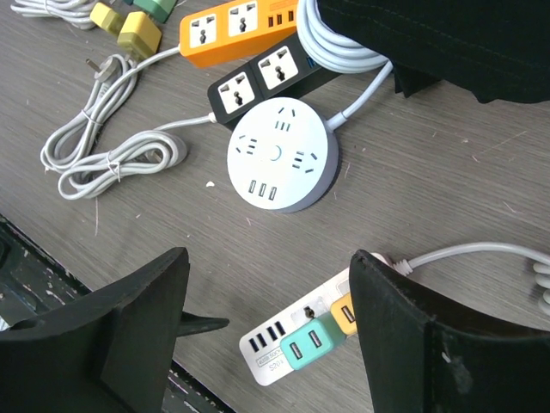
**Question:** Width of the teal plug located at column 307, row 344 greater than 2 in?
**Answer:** no

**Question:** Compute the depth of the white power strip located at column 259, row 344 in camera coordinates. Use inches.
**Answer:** 13.3 in or so.

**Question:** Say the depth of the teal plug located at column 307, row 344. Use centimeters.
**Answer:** That's 27.4 cm.

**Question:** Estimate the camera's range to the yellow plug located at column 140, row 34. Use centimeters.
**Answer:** The yellow plug located at column 140, row 34 sits about 43.4 cm away.

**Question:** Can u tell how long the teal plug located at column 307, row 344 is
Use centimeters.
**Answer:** Approximately 4.5 cm.

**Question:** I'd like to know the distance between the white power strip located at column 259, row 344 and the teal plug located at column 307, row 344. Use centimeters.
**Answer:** Estimated: 7.8 cm.

